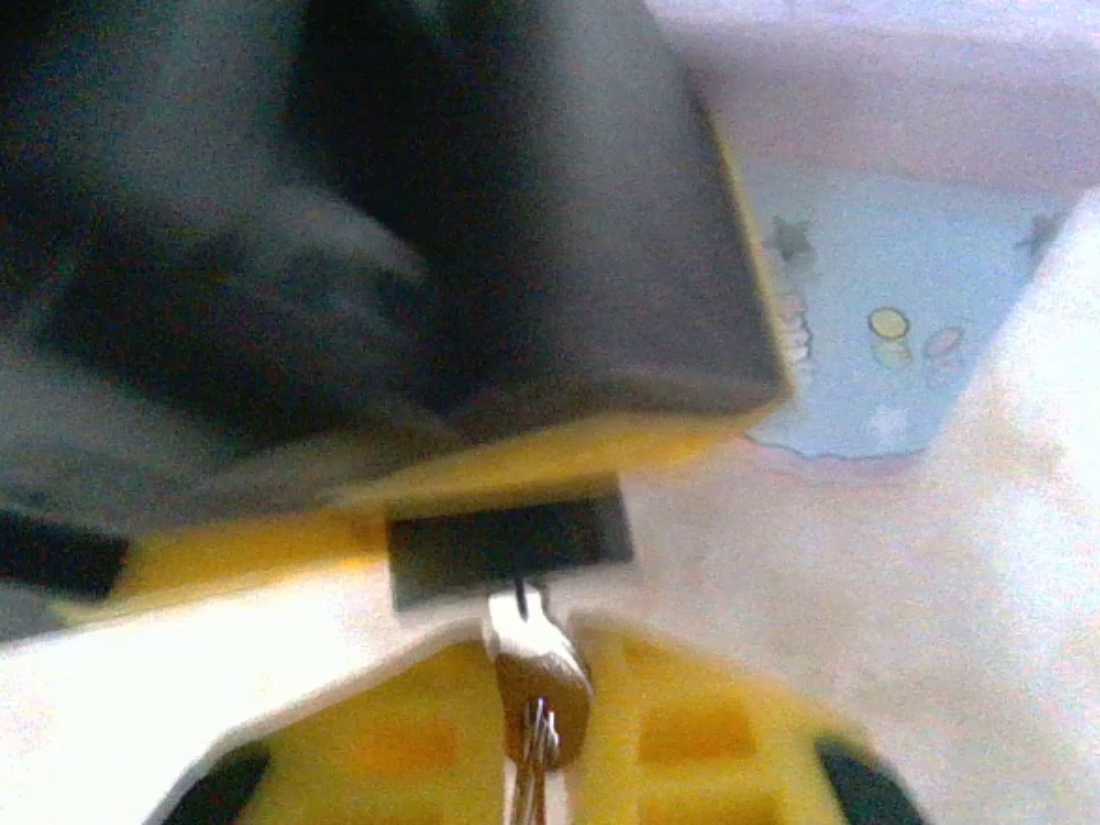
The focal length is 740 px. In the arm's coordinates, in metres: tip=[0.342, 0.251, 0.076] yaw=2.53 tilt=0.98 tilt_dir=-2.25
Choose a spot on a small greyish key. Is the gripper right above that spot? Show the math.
Small greyish key: at (535, 666)
Going straight down, the gripper lands at: (496, 717)
Error right in the picture ≈ -0.001 m
Error up in the picture ≈ -0.003 m
Picture right, in the arm's axes = (cos(yaw), sin(yaw)) = (cos(2.53), sin(2.53)) = (-0.819, 0.574)
Picture up, in the arm's axes = (-sin(yaw), cos(yaw)) = (-0.574, -0.819)
Move = error right × picture right + error up × picture up = -0.001 × (-0.819, 0.574) + (-0.003) × (-0.574, -0.819) = (0.003, 0.002) m
Target = tip + move = (0.342, 0.251) + (0.003, 0.002) = (0.345, 0.253) m
Length of the move = √(0.003² + 0.002²) = 0.004 m
Lined up (within 0.02 m)? 0.004 < 0.02, so yes
